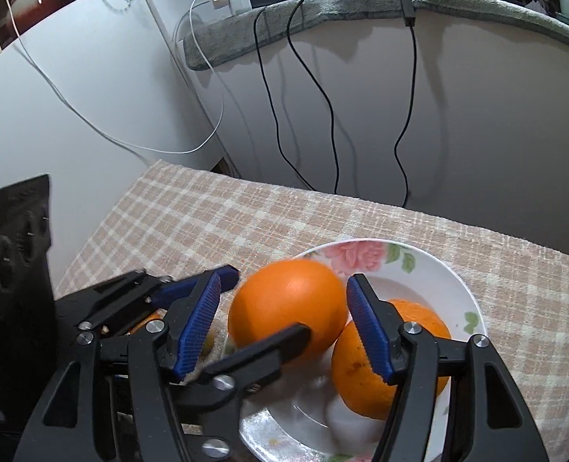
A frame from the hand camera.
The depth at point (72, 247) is fourteen inches.
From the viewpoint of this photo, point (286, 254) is nine inches away.
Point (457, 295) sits five inches from the camera.
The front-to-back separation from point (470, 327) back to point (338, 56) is six inches.
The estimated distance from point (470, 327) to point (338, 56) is fourteen inches.
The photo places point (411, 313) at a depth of five inches.
